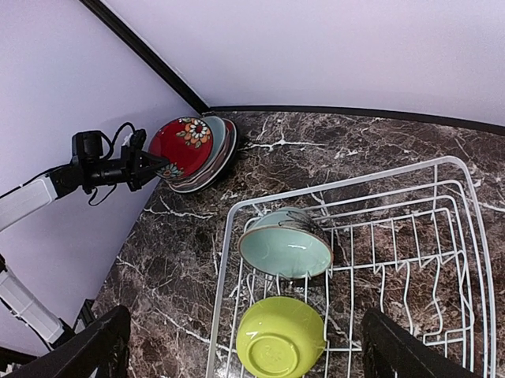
(1) my fingertips and the dish rack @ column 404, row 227, less than 57 centimeters apart? True or false?
Solution: True
